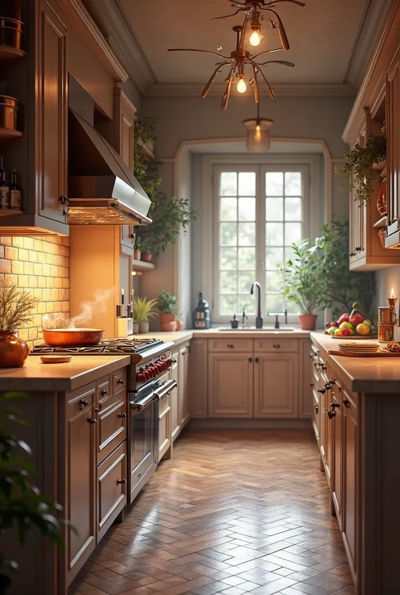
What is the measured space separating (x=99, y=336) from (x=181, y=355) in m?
1.67

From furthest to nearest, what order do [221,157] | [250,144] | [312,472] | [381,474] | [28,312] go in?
[221,157]
[250,144]
[312,472]
[28,312]
[381,474]

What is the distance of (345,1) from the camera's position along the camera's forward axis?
14.8 feet

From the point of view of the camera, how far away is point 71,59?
3688mm

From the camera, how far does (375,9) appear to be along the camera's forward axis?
14.9ft

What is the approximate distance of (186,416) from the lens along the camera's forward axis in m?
5.84

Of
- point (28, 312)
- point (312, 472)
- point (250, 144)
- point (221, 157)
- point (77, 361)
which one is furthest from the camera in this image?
point (221, 157)

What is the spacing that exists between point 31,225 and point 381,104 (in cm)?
233

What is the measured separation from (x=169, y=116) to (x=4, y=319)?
393cm

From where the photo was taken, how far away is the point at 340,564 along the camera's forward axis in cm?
302

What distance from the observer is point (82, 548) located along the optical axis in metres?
2.74

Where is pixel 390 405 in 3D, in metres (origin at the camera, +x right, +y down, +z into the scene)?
(0.71, 0.40, 2.50)

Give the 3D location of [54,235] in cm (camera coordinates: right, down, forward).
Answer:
(-75, -32, 345)

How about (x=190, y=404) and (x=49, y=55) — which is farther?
(x=190, y=404)

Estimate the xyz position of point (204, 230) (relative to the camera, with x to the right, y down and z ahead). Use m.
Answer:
(0.04, -0.69, 6.94)

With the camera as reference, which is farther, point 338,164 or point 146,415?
point 338,164

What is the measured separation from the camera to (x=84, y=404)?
2723 millimetres

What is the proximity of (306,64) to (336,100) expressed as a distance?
731mm

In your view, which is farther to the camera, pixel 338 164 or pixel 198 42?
pixel 338 164

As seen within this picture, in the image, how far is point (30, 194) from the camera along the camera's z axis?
118 inches

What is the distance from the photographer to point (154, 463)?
4332 mm

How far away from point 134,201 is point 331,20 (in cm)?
205

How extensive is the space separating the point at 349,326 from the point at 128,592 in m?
3.03
